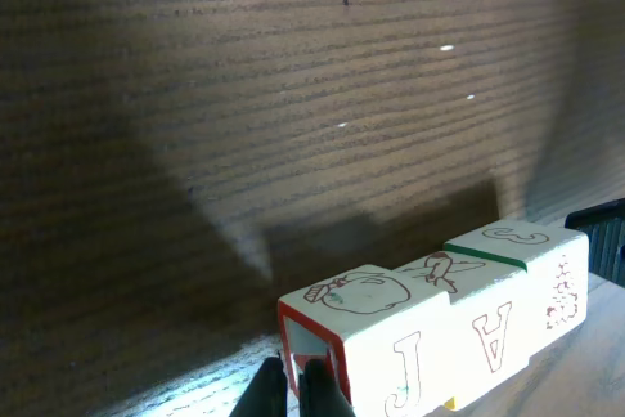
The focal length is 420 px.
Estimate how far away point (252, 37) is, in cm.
9.4
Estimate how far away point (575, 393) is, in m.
0.197
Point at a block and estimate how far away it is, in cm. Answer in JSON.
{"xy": [545, 250], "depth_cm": 11.3}
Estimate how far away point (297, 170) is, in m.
0.104
